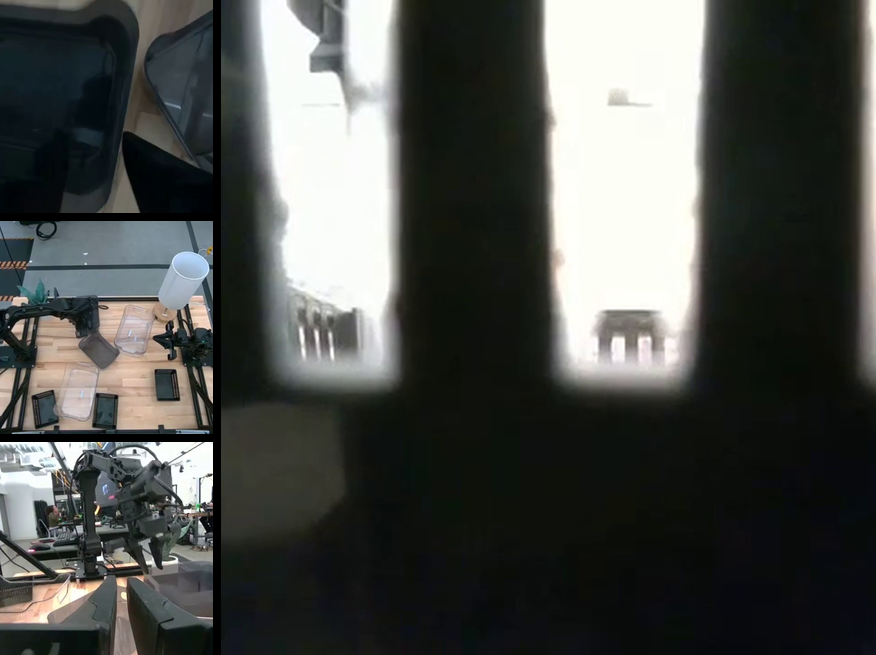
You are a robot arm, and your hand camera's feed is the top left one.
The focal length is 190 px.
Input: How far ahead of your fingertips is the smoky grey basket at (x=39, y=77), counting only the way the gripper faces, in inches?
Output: 4.8 inches
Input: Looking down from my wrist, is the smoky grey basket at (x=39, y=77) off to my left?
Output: yes
